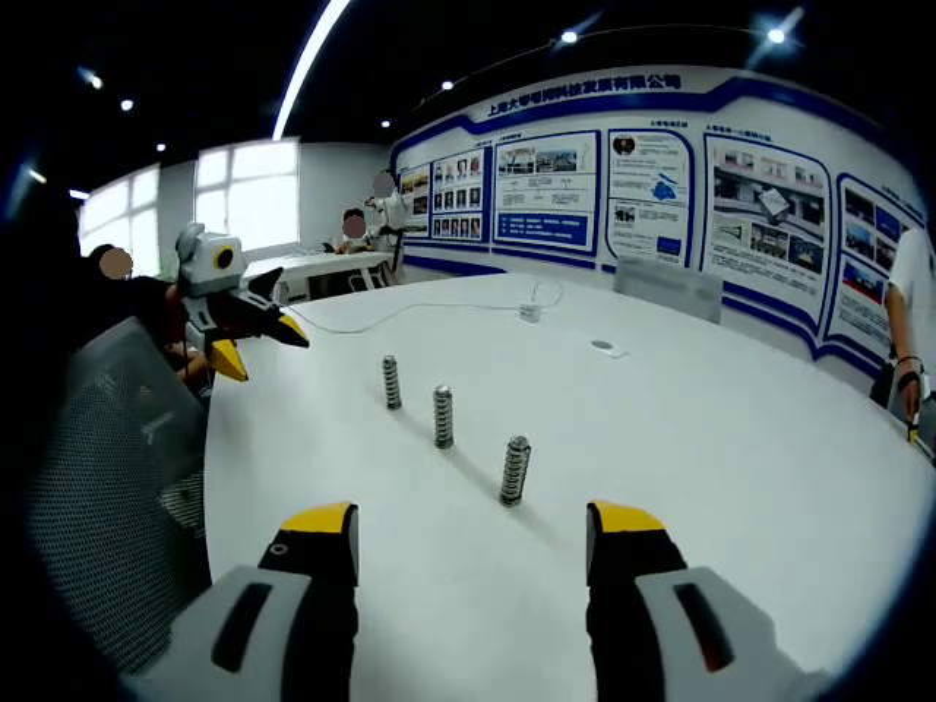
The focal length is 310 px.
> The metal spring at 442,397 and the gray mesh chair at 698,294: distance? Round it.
42 in
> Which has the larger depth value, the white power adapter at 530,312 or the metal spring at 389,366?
the white power adapter
